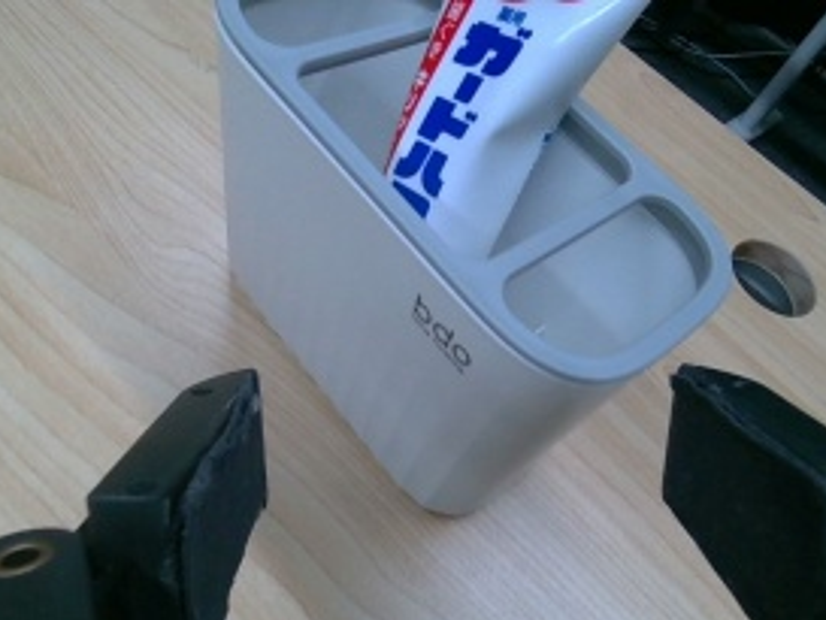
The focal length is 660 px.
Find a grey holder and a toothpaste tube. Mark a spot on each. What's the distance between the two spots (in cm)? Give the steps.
Grey holder: pixel (379, 285), depth ≈ 17.1 cm
Toothpaste tube: pixel (500, 104), depth ≈ 16.2 cm
Gap across the image ≈ 5.3 cm
Depth gap = 17.1 − 16.2 = 0.9 cm
Total distance = √(gap across the image² + depth gap²) = √(5.3² + 0.9²) = 5.4 cm
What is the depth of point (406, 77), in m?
0.197
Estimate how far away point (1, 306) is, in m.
0.235
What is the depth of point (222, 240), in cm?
27.2
